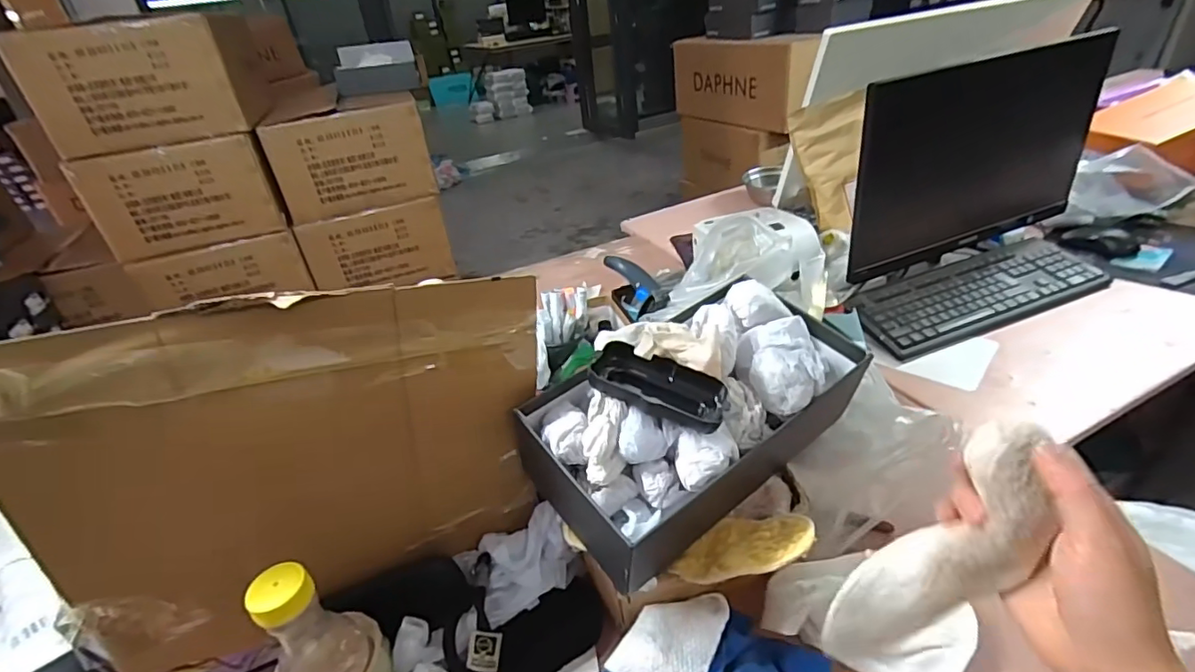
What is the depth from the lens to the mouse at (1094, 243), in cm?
101.5
